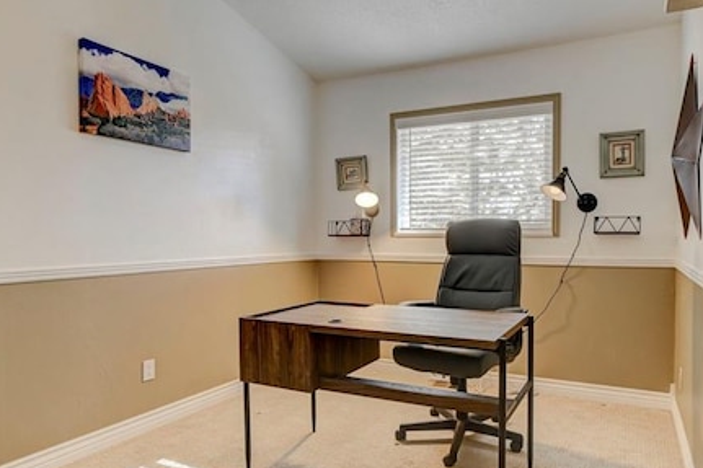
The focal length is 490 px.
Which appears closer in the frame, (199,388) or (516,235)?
(516,235)

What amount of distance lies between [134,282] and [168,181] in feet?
2.06

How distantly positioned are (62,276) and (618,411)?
3.19 metres

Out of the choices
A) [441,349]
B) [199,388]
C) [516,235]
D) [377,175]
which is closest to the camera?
[441,349]

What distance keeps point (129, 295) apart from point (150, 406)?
0.66 meters

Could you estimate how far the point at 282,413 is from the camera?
3.01m

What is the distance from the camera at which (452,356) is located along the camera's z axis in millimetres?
2154

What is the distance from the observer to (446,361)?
2159mm

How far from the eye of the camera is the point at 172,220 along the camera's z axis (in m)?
3.05

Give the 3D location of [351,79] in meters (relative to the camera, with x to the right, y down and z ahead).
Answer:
(0.02, -1.27, 4.11)

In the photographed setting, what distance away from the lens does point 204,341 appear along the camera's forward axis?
3.24m

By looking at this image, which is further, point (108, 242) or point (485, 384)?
point (485, 384)

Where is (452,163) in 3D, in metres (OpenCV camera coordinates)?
(0.78, -0.53, 3.70)

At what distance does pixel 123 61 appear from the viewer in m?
2.77

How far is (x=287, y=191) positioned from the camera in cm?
397

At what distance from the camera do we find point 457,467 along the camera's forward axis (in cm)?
221

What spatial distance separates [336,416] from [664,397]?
6.76 ft

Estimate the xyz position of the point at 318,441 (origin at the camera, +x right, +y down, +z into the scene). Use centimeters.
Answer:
(-17, 112, 259)

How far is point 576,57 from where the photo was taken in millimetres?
3191

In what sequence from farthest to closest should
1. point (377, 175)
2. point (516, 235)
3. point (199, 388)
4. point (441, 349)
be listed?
point (377, 175), point (199, 388), point (516, 235), point (441, 349)

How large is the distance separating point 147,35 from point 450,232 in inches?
80.5

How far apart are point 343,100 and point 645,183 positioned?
2405 millimetres

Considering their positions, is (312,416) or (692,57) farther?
(312,416)
